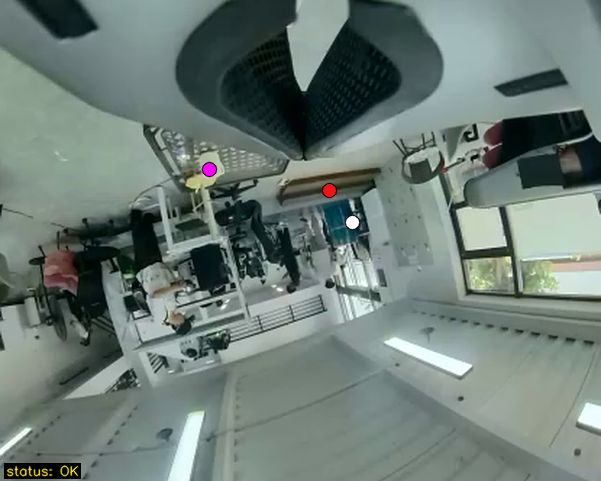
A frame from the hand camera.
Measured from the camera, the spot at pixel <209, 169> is 0.85 m away.
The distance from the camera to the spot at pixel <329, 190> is 3.80 m.
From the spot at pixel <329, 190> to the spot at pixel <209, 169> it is 3.13 m.
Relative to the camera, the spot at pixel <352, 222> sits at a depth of 4.86 m.
